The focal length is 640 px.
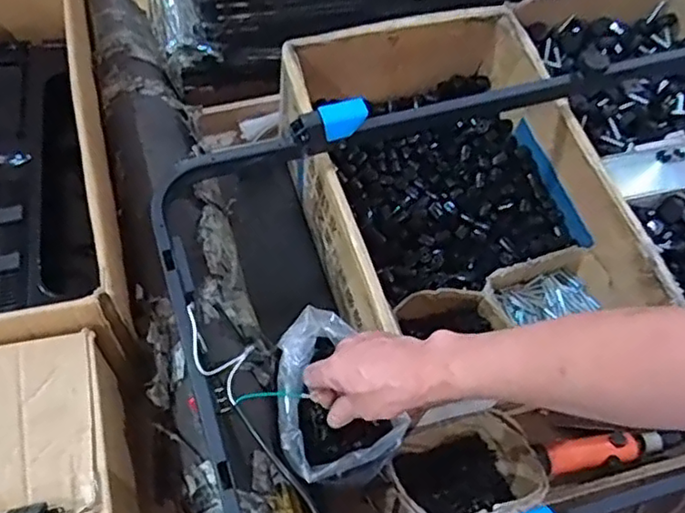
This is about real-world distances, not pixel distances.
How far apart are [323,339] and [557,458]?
0.360 meters

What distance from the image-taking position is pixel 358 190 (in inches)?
38.58

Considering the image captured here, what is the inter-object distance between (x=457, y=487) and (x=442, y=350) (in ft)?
1.012

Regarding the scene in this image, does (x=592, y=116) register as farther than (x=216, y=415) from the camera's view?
Yes

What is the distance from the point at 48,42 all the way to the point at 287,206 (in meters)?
0.425

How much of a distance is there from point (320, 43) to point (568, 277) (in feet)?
1.559

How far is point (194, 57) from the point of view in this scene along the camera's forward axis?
6.076 ft

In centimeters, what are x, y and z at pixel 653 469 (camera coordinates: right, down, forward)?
(39.5, 27.5, 85.0)

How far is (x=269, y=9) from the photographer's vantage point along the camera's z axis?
6.001 feet

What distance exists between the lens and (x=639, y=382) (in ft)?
1.553

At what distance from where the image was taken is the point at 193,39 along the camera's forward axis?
1722 millimetres

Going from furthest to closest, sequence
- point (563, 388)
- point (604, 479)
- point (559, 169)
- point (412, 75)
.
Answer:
point (412, 75), point (559, 169), point (604, 479), point (563, 388)

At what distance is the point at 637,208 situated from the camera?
0.983m

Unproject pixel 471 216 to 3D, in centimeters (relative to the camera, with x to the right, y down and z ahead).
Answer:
(18.5, -5.6, 97.6)

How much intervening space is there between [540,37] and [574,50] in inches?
2.48

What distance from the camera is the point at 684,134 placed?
1.051 m

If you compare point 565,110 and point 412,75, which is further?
point 412,75

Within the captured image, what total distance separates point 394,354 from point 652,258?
0.376 m

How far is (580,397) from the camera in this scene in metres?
0.506

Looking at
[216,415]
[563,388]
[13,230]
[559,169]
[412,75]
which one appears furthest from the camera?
[412,75]

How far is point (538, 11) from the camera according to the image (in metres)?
1.189

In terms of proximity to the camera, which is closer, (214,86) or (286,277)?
(286,277)

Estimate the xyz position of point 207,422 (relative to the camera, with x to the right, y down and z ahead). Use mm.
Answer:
(-128, 158, 587)
